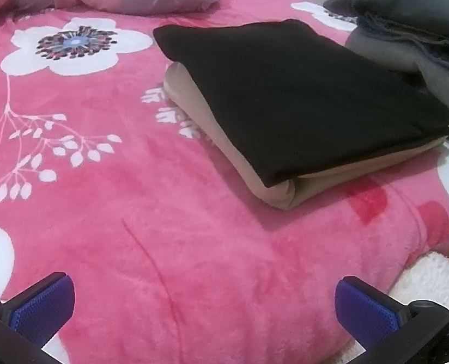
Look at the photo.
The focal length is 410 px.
Question: Please report the distance between the lens and the folded black garment at (304, 97). [cm] Roughly is fine. Format: JSON
Answer: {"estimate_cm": 35}

Question: Would you say the pink flowered blanket at (94, 217) sits under 10 cm away from the camera? Format: JSON
Answer: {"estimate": false}

Question: In this image, is the point at (360, 174) over 24 cm away from the camera? Format: JSON
Answer: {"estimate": true}

Question: What is the direct line distance between the pink flowered blanket at (94, 217) and the folded black garment at (304, 97)? [cm] Roughly is fine. Format: JSON
Answer: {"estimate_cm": 21}

Question: Say the depth of the point at (333, 157). [cm] Roughly is fine. Format: JSON
Answer: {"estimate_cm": 30}

Question: Tell me the distance from the viewpoint to the point at (274, 298). [cm] Roughly is fine. Format: JSON
Answer: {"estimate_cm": 26}

